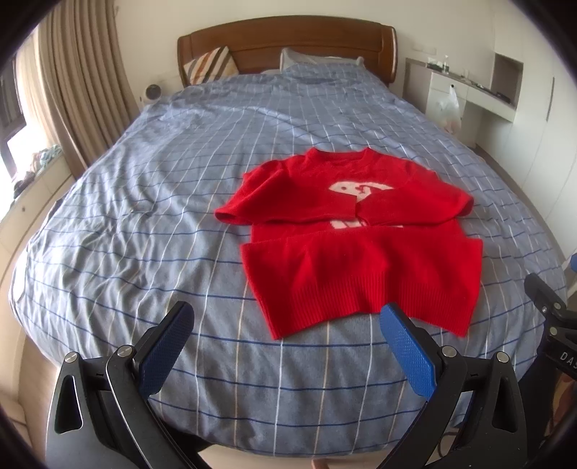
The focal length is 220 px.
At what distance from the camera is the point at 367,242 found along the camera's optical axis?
0.264 m

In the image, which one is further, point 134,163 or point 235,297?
point 134,163

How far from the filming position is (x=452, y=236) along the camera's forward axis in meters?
0.266

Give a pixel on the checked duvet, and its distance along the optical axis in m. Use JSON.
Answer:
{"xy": [144, 217], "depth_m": 0.369}

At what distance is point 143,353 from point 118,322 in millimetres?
250

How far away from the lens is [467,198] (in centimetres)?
28.6

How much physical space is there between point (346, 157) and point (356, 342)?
392 millimetres

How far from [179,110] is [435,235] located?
3.656 ft

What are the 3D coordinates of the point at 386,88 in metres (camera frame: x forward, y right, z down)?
(1.084, 0.648, -0.971)

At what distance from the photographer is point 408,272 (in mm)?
246

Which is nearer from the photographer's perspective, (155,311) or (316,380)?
(316,380)

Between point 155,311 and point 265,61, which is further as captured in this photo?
point 265,61

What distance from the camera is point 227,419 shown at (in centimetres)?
18.8

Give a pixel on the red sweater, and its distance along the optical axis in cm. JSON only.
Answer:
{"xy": [361, 263], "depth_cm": 25.9}

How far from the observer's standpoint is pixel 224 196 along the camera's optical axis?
0.393 metres

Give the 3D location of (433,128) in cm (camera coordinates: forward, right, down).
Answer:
(61.2, 54.4, -41.1)

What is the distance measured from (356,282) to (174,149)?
59.0cm

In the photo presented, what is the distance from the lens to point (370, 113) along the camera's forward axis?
0.707m

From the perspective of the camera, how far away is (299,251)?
26.9 cm
